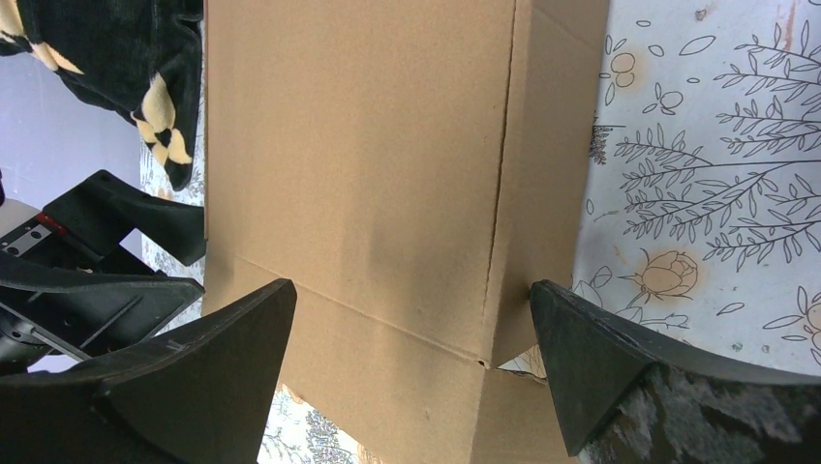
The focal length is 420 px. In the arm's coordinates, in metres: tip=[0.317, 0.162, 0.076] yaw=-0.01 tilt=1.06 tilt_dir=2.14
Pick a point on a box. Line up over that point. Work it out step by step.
Box: at (400, 110)
Spot straight below the gripper: (425, 285)
Offset right in the picture ≈ -0.011 m
Offset up in the picture ≈ 0.065 m
Picture right, in the arm's axes = (cos(yaw), sin(yaw)) = (cos(-0.01), sin(-0.01)) = (1.000, -0.010)
Picture up, in the arm's axes = (-sin(yaw), cos(yaw)) = (0.010, 1.000)
Move = offset right × picture right + offset up × picture up = -0.011 × (1.000, -0.010) + 0.065 × (0.010, 1.000) = (-0.010, 0.065) m
Goal = tip + move = (0.317, 0.162) + (-0.010, 0.065) = (0.307, 0.227) m
Length of the move = √((-0.010)² + 0.065²) = 0.066 m
Lined up before moving (within 0.02 m)? 0.066 ≥ 0.02, so no
